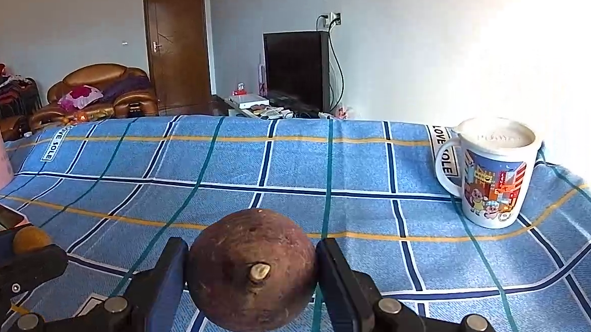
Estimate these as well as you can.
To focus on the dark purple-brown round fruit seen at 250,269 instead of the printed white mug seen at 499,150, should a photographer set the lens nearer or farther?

nearer

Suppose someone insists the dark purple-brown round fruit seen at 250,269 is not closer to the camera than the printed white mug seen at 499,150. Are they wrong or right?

wrong

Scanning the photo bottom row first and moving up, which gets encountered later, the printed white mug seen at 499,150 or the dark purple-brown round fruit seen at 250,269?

the printed white mug

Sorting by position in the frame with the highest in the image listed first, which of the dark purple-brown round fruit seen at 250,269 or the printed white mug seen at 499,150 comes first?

the printed white mug

